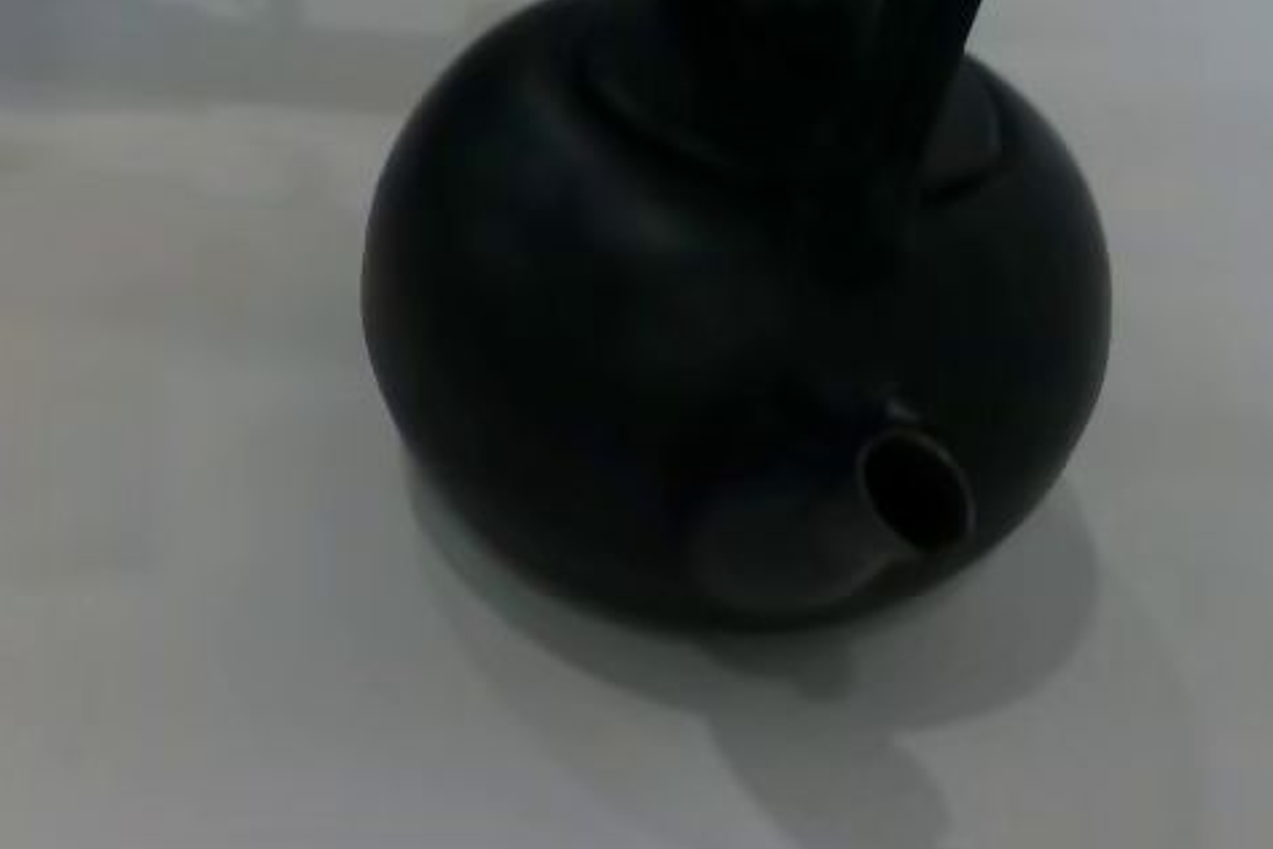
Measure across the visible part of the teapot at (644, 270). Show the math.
Physical size ≈ 12.4 cm
Endpoints: (363, 270), (1107, 270)
Size in pixels = 1107 − 363 = 744 px
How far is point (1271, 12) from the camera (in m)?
0.543
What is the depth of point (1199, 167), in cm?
45.4
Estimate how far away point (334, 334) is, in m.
0.342
